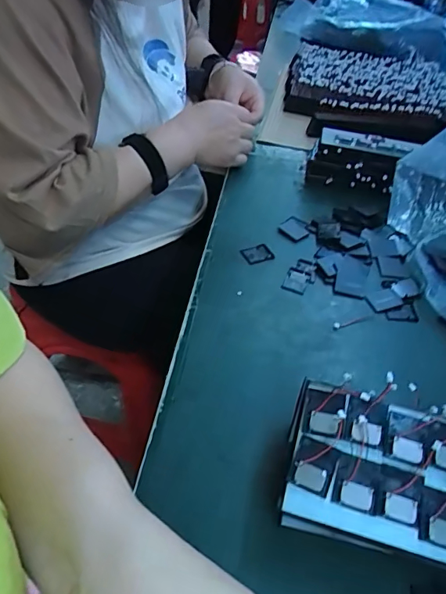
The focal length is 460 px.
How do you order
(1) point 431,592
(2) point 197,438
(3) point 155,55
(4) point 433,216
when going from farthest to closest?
(3) point 155,55
(4) point 433,216
(2) point 197,438
(1) point 431,592

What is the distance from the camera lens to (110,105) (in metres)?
0.562

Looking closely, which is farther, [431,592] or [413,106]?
[413,106]

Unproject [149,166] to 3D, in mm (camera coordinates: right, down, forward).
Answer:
(-89, -158, 552)

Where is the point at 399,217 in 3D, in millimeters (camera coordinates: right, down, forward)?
(207, -93, 538)

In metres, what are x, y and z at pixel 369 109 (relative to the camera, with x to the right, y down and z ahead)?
(0.221, -0.282, 0.689)

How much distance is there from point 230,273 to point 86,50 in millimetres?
293

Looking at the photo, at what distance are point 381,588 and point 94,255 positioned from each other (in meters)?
0.541

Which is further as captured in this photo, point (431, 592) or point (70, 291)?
point (70, 291)

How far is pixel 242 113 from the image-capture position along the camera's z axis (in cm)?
60.1

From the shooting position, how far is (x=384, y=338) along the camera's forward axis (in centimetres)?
42.4

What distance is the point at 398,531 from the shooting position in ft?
0.830

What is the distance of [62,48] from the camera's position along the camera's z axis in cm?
47.6

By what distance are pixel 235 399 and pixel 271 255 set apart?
0.186m

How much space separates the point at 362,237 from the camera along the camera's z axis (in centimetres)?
52.3

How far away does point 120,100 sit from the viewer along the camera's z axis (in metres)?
0.561

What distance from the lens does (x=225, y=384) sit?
0.377 meters

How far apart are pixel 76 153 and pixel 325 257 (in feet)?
1.009

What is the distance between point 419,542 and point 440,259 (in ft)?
1.078

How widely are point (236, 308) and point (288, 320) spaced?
0.165 feet

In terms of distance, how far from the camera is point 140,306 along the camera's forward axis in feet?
2.283

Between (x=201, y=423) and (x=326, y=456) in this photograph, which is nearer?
(x=326, y=456)

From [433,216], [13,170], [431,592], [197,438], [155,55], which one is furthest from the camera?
[155,55]
